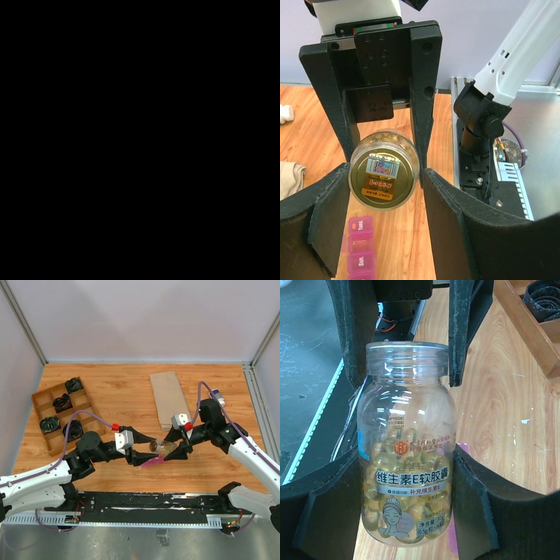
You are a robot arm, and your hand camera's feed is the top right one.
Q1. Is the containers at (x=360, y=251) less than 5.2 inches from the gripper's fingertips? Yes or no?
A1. no

